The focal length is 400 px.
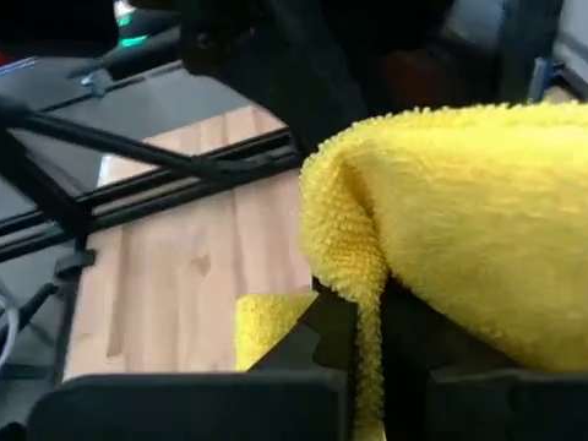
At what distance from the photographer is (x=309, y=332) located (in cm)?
6.9

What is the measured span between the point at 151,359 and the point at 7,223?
331 mm

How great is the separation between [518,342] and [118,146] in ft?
1.783

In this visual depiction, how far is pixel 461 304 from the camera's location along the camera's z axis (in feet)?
0.254

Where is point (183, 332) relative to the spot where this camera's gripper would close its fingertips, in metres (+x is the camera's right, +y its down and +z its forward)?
(-0.144, 0.107, 0.351)

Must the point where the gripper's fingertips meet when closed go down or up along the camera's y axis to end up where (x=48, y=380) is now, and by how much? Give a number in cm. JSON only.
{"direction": "down", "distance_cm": 16.1}

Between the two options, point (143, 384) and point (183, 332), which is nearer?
point (143, 384)

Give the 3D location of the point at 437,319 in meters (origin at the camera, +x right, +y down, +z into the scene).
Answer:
(0.027, 0.019, 0.073)

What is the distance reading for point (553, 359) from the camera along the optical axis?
6.9cm

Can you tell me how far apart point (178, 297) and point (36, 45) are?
0.385 meters

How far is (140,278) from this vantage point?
20.51 inches

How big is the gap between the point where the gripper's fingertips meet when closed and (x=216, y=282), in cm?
40.1

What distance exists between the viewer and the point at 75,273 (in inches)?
21.85

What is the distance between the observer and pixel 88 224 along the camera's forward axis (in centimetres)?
59.9

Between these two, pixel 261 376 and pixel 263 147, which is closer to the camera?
pixel 261 376

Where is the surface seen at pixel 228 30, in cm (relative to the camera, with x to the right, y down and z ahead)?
(-1.8, -5.4, 11.4)

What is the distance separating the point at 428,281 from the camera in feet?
0.265

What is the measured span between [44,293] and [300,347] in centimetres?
58.9

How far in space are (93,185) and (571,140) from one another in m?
0.659

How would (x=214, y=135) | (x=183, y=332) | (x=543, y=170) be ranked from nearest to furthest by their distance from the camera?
(x=543, y=170) < (x=183, y=332) < (x=214, y=135)

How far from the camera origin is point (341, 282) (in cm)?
8.3

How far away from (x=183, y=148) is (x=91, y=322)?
281mm

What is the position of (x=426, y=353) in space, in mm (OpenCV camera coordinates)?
(21, 21, 61)

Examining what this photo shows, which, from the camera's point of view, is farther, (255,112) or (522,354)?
(255,112)

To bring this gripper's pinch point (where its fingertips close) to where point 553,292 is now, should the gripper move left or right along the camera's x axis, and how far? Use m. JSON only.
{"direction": "right", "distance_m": 0.027}

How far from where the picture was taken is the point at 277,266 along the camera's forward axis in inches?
18.88

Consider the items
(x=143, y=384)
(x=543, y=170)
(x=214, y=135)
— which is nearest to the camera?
(x=143, y=384)
